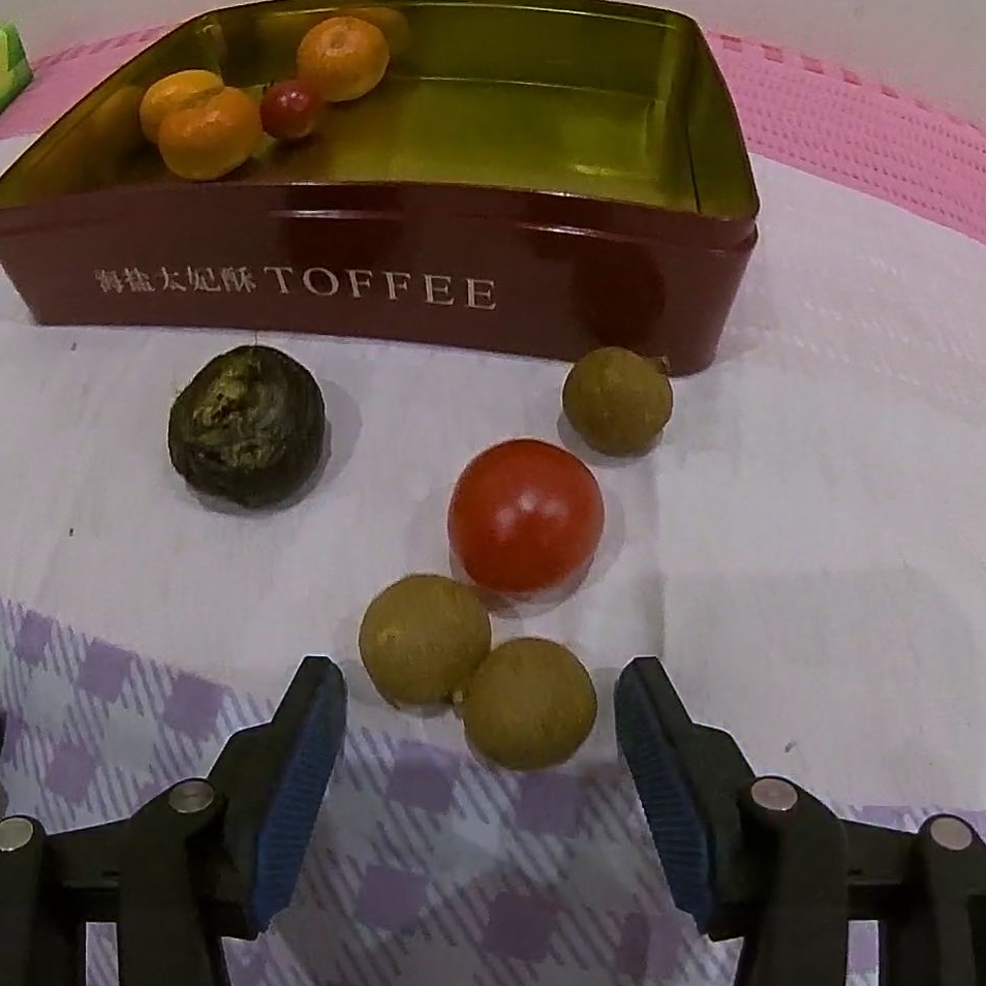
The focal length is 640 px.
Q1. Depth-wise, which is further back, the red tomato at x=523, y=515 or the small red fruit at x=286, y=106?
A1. It would be the small red fruit.

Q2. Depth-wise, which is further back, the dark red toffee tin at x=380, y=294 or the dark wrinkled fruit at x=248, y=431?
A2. It would be the dark red toffee tin.

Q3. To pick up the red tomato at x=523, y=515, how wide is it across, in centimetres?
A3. Approximately 3.0 centimetres.

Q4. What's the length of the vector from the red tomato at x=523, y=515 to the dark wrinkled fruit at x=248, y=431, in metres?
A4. About 0.062 metres apart.

